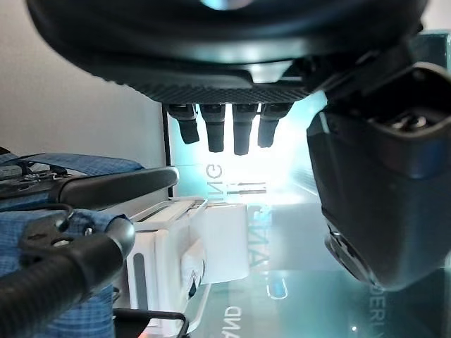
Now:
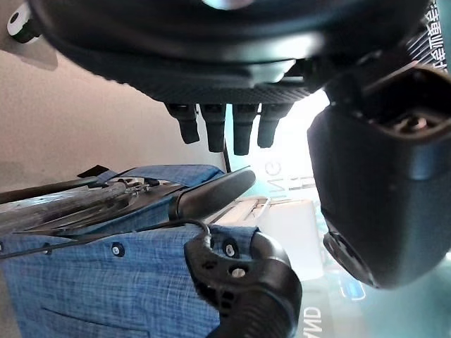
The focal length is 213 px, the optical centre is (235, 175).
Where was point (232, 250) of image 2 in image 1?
[91, 233]
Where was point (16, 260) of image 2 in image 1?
out of view
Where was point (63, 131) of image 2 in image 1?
out of view
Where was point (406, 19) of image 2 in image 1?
on the gripper
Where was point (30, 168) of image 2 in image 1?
out of view
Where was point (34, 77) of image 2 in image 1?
out of view
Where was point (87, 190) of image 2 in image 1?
out of view
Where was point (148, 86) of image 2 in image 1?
on the gripper
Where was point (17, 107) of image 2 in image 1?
out of view
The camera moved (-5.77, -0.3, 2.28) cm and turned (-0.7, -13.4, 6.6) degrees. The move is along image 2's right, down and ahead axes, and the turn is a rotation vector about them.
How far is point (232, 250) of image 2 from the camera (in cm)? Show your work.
Match in image 1: (91, 233)
Lens distortion: small
With the camera's turn undone = (91, 233) rotated by (0.7, 13.4, -6.6) degrees = (161, 236)
Shift in x = 161 - 232 = -71 px
Pixels from centre = 161 - 235 = -74 px
Depth = (focal length × move right - pixels from centre × move ahead) / shift = (213 × (-5.77) - (-74) × 2.28) / (-71) = (-1229.01 - (-168.72)) / (-71) = -1060.29 / (-71) = 14.9 cm
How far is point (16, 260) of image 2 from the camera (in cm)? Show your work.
Match in image 1: out of view, so can't triangulate
Depth ≈ 25.3 cm
